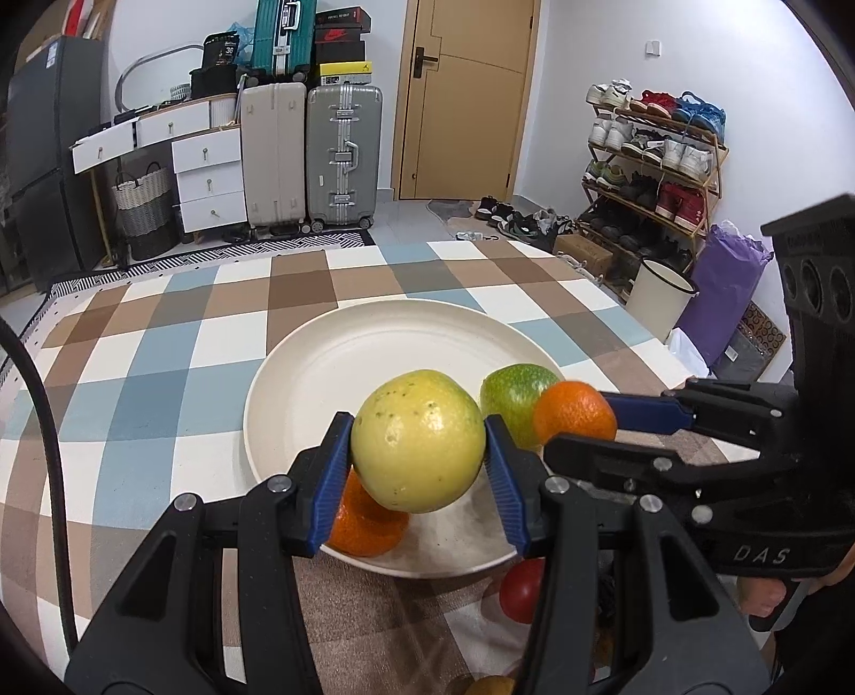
Q1. gripper aperture needed for the yellow-green fruit at <417, 438>? Report lengths in m. Just the number.
A1. 0.045

Q2. Compare the cream plate at <348, 350> with the green fruit at <512, 392>: which one is closer to the camera?
A2. green fruit

Q3. What's the depth of the red fruit at <521, 585> in this frame? Report lengths in m. Just the number.
A3. 0.121

Q4. Depth to the yellow-green fruit at <417, 438>, please. Report lengths in m. Just the number.
A4. 0.098

